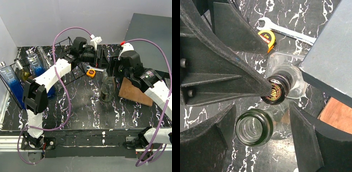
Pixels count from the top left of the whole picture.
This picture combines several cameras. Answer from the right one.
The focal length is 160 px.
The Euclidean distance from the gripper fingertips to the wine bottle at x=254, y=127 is 0.026 m.
